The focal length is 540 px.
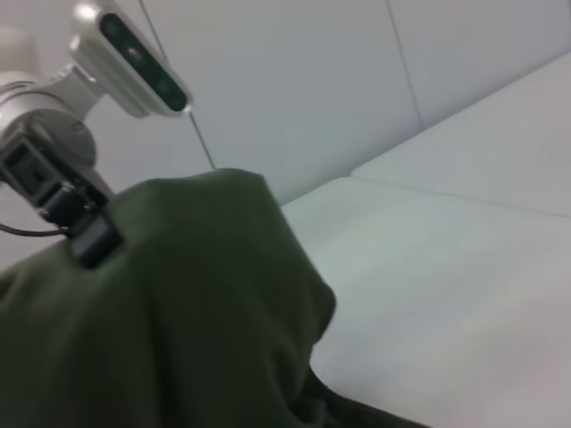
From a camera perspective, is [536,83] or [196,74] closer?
[196,74]

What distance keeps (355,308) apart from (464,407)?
6.88 inches

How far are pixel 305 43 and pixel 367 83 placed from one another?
0.432 ft

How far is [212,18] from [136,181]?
0.268 m

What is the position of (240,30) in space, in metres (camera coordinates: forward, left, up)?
(0.827, 0.077, 0.283)

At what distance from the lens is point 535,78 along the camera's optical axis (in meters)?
1.013

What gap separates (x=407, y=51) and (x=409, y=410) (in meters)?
0.726

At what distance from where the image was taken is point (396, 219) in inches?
26.42

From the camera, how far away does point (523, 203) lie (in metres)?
0.590

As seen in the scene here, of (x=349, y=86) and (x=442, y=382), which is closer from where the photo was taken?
(x=442, y=382)

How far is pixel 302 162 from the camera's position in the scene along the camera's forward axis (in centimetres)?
91.2

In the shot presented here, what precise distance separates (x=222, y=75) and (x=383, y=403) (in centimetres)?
59.3

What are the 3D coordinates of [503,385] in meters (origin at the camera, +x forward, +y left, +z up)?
(0.363, -0.141, -0.113)

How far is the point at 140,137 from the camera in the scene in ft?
2.629

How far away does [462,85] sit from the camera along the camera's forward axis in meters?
1.007

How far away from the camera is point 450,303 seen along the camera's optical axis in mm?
469

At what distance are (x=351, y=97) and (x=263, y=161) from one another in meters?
0.191

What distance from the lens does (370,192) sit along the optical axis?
79.4 centimetres

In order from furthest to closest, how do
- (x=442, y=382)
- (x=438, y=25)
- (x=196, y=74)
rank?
(x=438, y=25)
(x=196, y=74)
(x=442, y=382)

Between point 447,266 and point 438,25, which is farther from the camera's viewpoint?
point 438,25

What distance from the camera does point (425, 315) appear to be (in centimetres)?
46.7

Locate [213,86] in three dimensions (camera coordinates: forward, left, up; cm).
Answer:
(82.9, 11.8, 19.8)

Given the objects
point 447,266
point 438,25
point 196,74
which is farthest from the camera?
point 438,25
